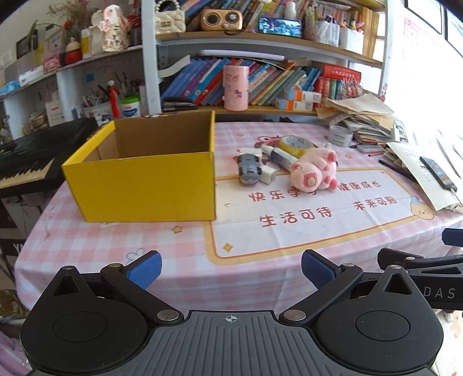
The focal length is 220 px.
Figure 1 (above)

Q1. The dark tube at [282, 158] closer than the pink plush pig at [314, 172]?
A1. no

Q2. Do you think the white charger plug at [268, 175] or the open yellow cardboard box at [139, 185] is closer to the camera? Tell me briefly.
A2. The open yellow cardboard box.

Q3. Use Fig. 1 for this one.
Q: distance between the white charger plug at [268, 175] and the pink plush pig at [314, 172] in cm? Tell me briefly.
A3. Around 8.9cm, point to point.

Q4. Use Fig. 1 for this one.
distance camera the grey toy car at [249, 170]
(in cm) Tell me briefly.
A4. About 39.2cm.

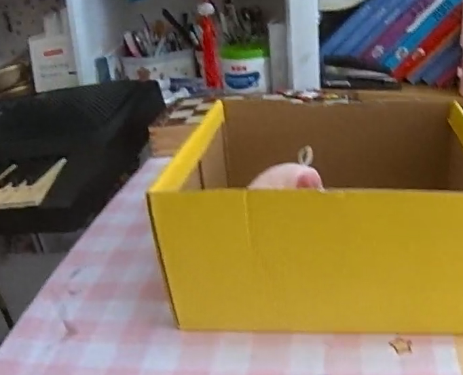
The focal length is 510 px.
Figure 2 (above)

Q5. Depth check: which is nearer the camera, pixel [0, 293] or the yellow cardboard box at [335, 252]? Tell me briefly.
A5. Going with the yellow cardboard box at [335, 252].

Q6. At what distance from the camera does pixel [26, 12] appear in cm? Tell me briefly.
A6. Looks like 112.5cm.

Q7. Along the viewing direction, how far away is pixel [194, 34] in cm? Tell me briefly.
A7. About 96.7cm from the camera.

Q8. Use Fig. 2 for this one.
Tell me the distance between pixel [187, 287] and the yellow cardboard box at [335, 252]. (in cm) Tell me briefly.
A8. roughly 10.7cm

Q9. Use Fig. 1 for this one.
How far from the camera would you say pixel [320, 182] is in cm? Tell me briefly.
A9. Roughly 38.4cm from the viewpoint.

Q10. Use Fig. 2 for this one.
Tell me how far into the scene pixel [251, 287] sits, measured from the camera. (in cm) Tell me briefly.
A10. Approximately 34.5cm.

